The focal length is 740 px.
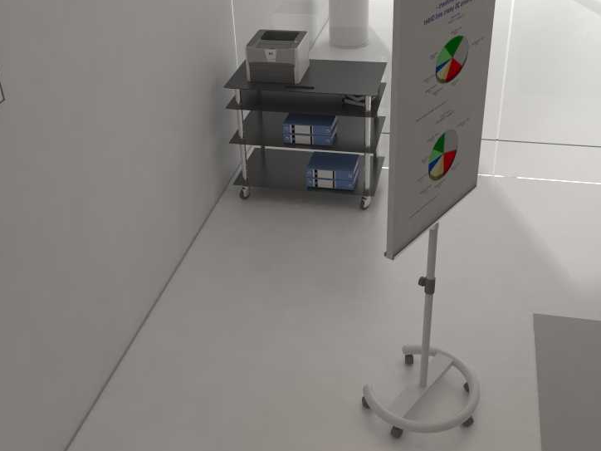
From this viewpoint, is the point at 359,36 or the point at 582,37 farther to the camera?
the point at 359,36

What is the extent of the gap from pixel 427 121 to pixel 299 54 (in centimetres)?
216

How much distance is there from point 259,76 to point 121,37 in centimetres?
134

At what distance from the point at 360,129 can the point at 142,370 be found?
2.22m

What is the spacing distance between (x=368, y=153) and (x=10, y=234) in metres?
2.52

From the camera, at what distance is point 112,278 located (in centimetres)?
368

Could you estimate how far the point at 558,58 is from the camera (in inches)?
187

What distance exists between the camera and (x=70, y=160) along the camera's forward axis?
318cm

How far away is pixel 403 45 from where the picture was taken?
91.7 inches

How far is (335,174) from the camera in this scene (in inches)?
193

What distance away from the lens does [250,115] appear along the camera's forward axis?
208 inches

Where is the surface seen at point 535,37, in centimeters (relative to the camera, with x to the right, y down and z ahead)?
(151, -121, 472)

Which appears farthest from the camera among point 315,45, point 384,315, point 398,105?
point 315,45

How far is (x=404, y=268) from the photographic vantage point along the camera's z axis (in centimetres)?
443

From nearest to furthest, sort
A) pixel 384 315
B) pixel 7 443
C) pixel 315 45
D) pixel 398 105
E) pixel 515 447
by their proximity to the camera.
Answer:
pixel 398 105, pixel 7 443, pixel 515 447, pixel 384 315, pixel 315 45

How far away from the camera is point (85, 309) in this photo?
344 cm

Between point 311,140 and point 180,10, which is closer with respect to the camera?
point 180,10

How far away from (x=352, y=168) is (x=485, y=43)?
85.3 inches

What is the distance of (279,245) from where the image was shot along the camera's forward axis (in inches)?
184

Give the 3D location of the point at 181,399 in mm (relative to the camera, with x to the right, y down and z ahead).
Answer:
(-581, 849, 3612)

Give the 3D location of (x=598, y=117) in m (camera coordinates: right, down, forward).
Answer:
(1.99, -0.72, 4.91)

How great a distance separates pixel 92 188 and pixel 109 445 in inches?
46.5

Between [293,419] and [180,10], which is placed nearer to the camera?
[293,419]
